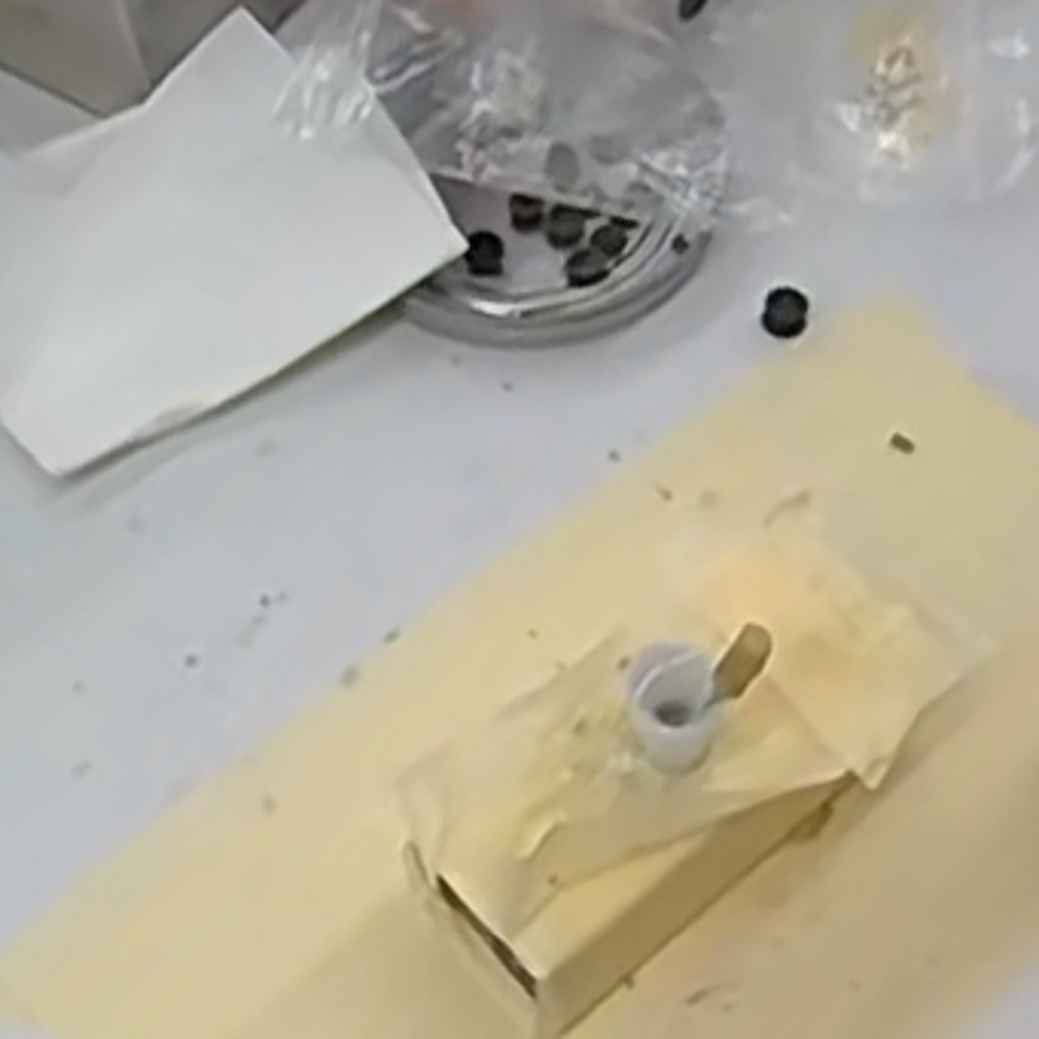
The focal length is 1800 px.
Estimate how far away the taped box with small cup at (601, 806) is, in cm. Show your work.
Opposite edges: (452, 936), (869, 581)
Physical size ≈ 8.4 cm
Size in the image = √((869 − 452)² + (936 − 581)²) = 548 px
Distance = focal length × physical size / size in the image = 1800 × 8.4 / 548 = 27.6 cm
